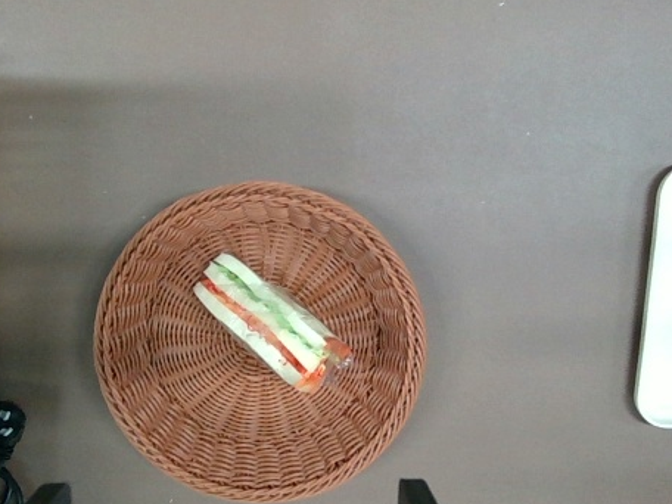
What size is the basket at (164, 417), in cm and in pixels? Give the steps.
Actual size ~ 29.0 cm
Edges: (143, 226), (375, 457)
Apparent size = sqrt((375 - 143)**2 + (457 - 226)**2) = 327 px
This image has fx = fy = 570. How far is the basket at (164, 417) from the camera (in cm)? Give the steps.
Depth = focal length * actual size / apparent size = 570 * 29.0 / 327 = 50.6 cm
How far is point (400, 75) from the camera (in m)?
0.526
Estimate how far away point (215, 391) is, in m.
0.550
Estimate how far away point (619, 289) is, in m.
0.561
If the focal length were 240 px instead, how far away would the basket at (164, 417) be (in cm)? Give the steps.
Depth = focal length * actual size / apparent size = 240 * 29.0 / 327 = 21.3 cm
